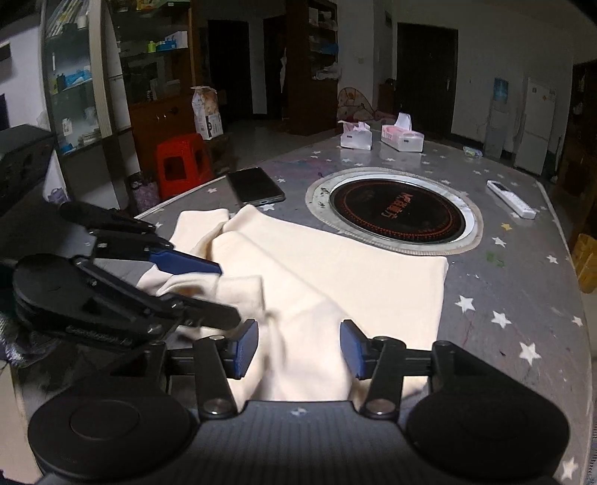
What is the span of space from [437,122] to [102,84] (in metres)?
4.68

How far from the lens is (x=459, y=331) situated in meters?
0.23

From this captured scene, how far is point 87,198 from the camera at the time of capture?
1.51 metres

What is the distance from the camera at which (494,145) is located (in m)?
3.36

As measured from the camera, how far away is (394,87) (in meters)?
3.60

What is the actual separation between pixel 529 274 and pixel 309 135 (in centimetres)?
388.8

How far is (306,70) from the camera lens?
314.9cm

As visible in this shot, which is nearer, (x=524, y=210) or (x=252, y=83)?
(x=524, y=210)

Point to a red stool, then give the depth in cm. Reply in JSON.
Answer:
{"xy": [183, 162], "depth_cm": 178.8}

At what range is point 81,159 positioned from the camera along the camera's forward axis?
1.35 metres

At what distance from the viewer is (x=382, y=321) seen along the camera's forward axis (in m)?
0.24

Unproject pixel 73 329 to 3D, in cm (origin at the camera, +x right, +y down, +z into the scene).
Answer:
(-10.3, 3.3, 9.3)

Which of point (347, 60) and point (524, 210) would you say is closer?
point (524, 210)

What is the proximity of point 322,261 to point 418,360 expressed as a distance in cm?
23.5

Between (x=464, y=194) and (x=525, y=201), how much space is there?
20.4 centimetres

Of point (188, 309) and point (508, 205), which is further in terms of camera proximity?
point (508, 205)

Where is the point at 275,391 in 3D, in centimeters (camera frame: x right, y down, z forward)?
(-1.4, 8.4, 16.1)

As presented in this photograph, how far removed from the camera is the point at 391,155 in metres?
0.68
